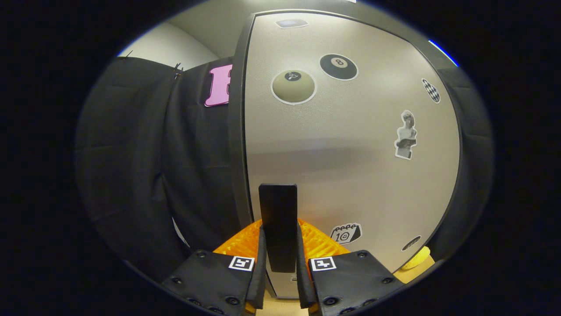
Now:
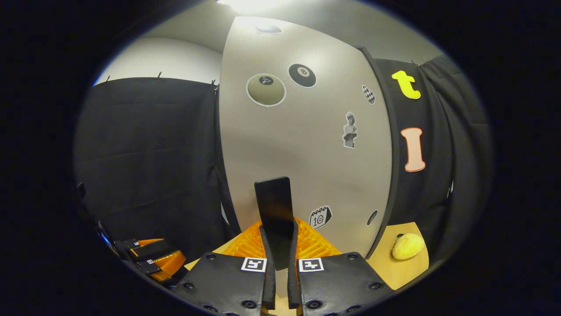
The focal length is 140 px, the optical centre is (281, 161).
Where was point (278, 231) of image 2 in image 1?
moved
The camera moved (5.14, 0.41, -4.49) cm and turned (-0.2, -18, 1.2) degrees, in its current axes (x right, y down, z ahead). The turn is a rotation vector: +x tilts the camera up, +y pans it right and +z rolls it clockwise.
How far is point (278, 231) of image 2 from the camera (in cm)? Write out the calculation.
In image 1: it moved, so can't triangulate
Depth ≈ 12.5 cm
